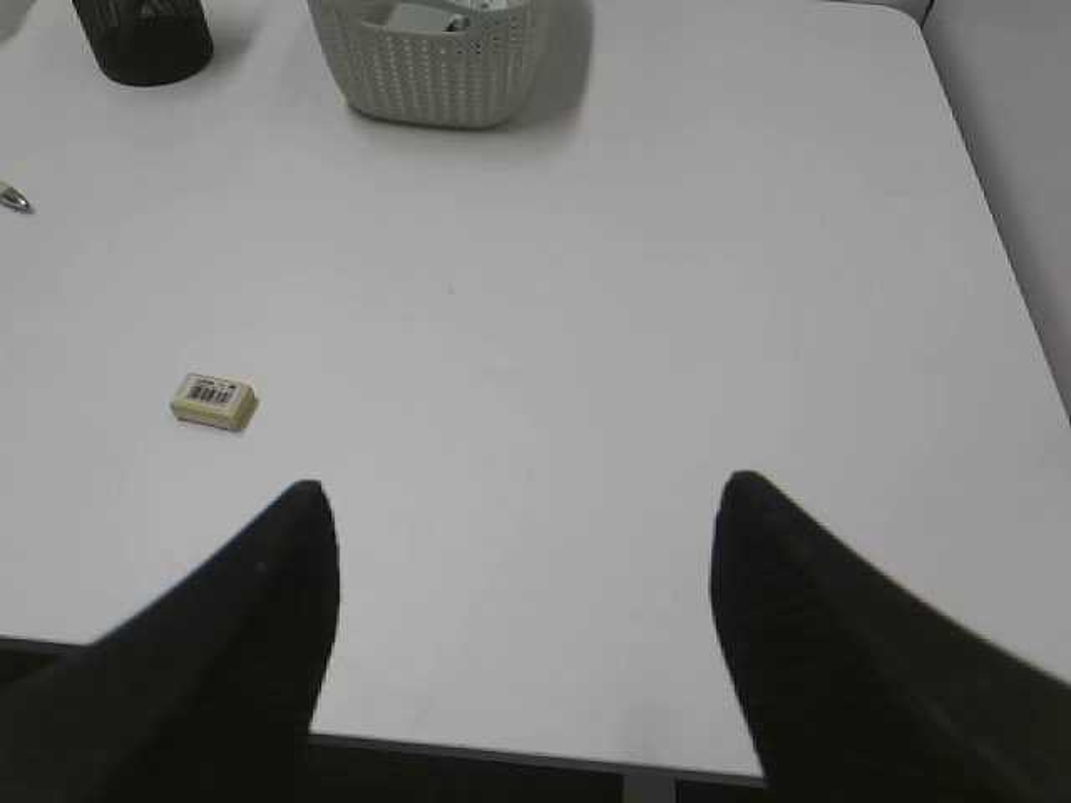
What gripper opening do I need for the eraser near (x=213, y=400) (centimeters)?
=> 2.4 centimeters
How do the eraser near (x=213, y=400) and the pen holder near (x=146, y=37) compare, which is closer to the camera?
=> The eraser
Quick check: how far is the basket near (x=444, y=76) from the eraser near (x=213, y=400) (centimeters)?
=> 24.1 centimeters
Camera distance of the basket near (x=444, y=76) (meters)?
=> 0.498 meters
